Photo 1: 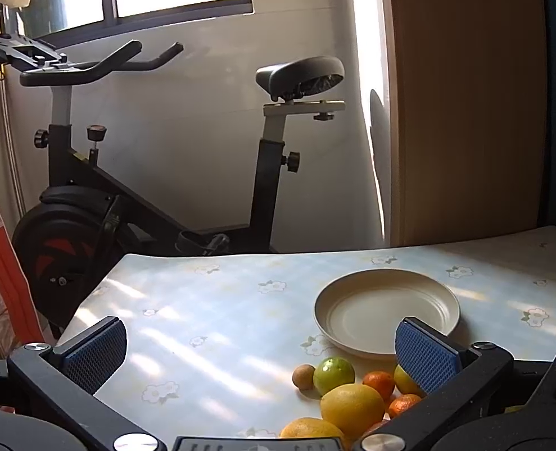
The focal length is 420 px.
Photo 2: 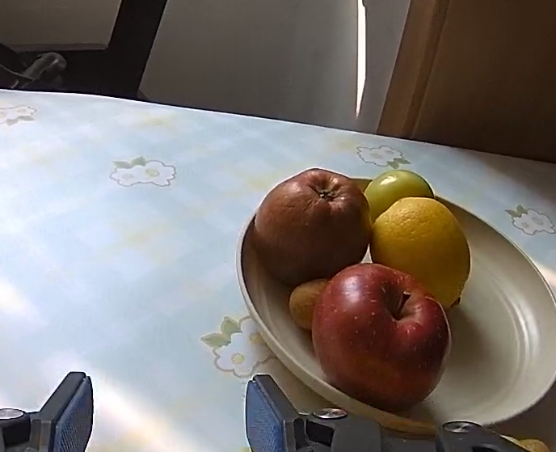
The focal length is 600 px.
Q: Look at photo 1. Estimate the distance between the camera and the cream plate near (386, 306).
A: Close to 57.0 cm.
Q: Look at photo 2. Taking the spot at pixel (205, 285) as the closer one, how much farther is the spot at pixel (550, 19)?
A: Depth difference is 17.8 cm.
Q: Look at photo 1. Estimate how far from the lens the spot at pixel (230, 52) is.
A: It's roughly 120.4 cm from the lens.
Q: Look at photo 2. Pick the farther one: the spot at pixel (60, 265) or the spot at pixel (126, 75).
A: The spot at pixel (126, 75), by depth.
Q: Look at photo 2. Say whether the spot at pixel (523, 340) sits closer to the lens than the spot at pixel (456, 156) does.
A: Yes
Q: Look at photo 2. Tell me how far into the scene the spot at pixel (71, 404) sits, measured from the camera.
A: The spot at pixel (71, 404) sits about 11.7 cm away.
